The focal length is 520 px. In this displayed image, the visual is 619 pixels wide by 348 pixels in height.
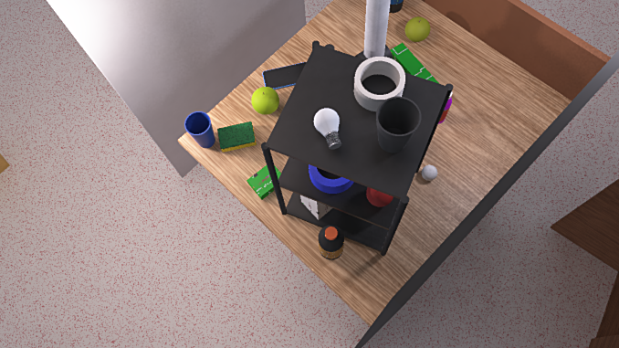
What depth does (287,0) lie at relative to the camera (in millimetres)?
2171

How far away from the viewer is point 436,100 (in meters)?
1.041

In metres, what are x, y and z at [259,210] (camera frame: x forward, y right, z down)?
(1.443, -0.139, 0.102)

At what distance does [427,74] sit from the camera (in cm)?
153.8

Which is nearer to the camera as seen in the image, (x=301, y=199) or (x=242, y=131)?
(x=301, y=199)

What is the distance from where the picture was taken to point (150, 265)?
2.356 meters

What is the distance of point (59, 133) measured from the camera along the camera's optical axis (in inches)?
103.40

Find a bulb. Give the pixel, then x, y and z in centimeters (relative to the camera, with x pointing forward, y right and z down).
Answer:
(328, 126), at (98.5, 3.5, -8.9)

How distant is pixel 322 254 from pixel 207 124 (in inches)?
19.59

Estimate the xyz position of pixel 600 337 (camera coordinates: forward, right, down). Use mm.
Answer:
(2103, 1139, 642)

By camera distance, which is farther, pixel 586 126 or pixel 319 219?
pixel 586 126

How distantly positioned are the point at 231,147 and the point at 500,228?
4.635 ft

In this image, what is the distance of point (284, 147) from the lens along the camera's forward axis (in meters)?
1.018

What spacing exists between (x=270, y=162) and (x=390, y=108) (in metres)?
0.276

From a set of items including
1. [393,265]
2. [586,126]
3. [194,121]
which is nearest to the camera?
[393,265]

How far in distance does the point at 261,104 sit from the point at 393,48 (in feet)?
1.429

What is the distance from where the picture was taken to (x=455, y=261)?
2311mm

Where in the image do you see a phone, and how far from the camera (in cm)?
[283,76], 158.8 cm

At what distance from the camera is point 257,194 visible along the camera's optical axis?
143.4cm
